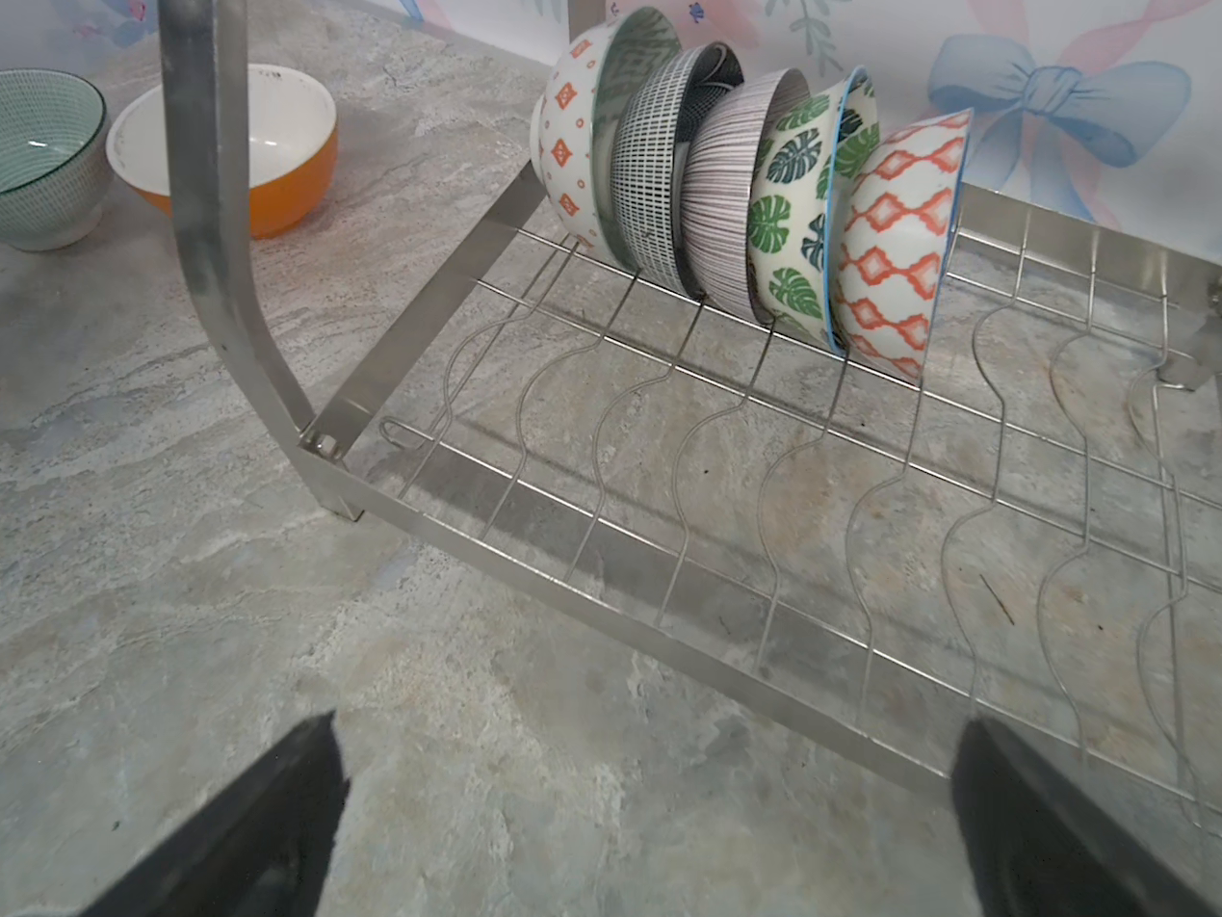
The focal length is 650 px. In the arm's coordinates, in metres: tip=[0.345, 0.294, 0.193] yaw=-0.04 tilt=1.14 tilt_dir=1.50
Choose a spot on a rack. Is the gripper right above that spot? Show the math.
Rack: at (889, 554)
Spot straight below the gripper: (612, 860)
Gap right in the picture ≈ 0.128 m
Gap up in the picture ≈ 0.111 m
Picture right, in the arm's axes = (cos(yaw), sin(yaw)) = (cos(-0.04), sin(-0.04)) = (0.999, -0.040)
Picture up, in the arm's axes = (-sin(yaw), cos(yaw)) = (0.040, 0.999)
Move = gap right · picture right + gap up · picture up = 0.128 · (0.999, -0.040) + 0.111 · (0.040, 0.999) = (0.132, 0.106) m
Target = tip + move = (0.345, 0.294) + (0.132, 0.106) = (0.477, 0.400) m
Distance to move = √(0.132² + 0.106²) = 0.169 m
Lined up (within 0.02 m)? 0.169 ≥ 0.02, so no
